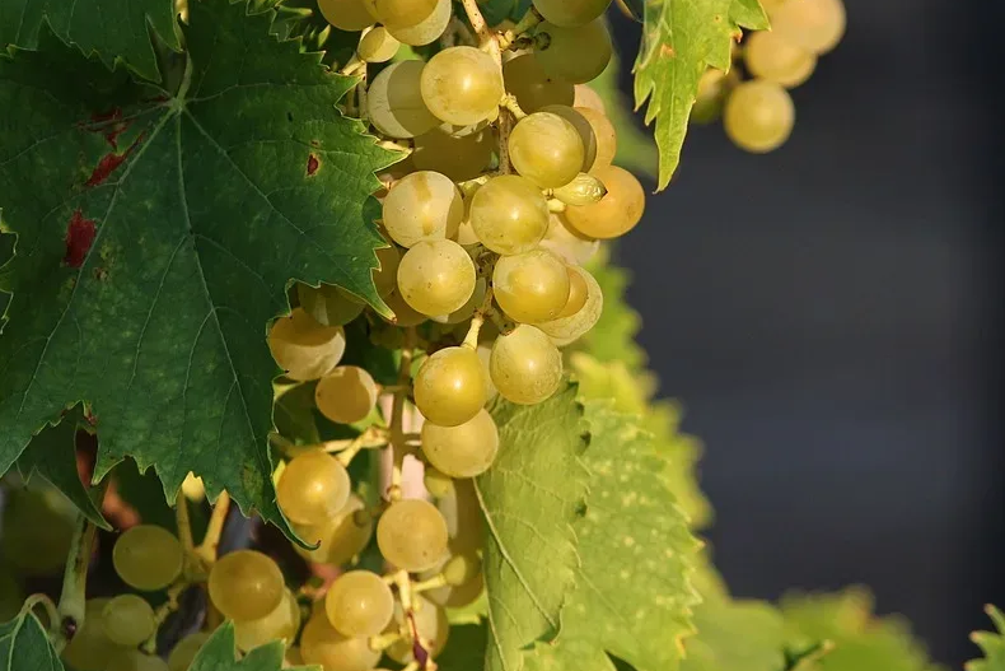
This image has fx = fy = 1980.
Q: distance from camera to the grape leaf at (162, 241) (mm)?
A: The camera sees the grape leaf at (162, 241) at a depth of 354 mm.
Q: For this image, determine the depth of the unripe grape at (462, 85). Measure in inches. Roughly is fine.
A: Measured from the camera, the unripe grape at (462, 85) is 13 in away.
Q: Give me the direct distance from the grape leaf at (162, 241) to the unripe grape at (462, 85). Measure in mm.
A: The unripe grape at (462, 85) lies at a distance from the grape leaf at (162, 241) of about 61 mm.
